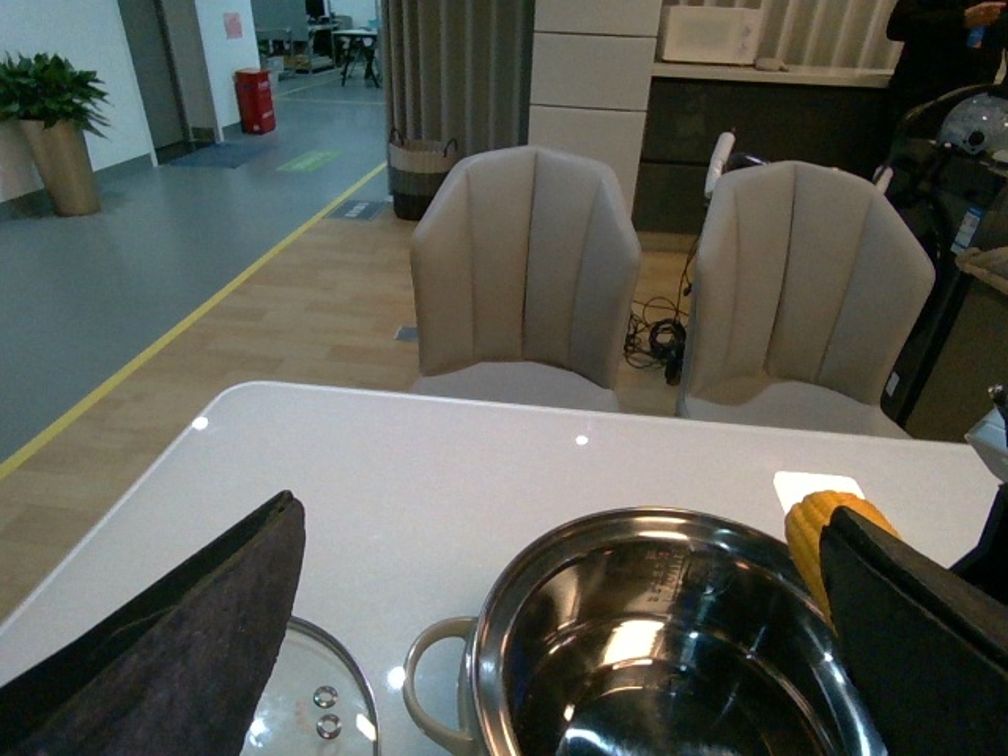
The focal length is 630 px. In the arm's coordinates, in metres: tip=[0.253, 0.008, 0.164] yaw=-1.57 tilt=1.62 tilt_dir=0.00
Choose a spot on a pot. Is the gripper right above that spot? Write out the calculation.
Pot: at (646, 630)
Where the gripper would land: below the image
Gap right in the image ≈ 0.095 m
Gap up in the image ≈ 0.212 m
Image right, in the arm's axes = (cos(yaw), sin(yaw)) = (cos(-1.57), sin(-1.57)) = (0.001, -1.000)
Image up, in the arm's axes = (-sin(yaw), cos(yaw)) = (1.000, 0.001)
Move = gap right × image right + gap up × image up = 0.095 × (0.001, -1.000) + 0.212 × (1.000, 0.001) = (0.212, -0.095) m
New position = tip + move = (0.253, 0.008) + (0.212, -0.095) = (0.465, -0.087) m
Length of the move = √(0.212² + (-0.095)²) = 0.232 m
Lined up (within 0.02 m)? 0.232 ≥ 0.02, so no
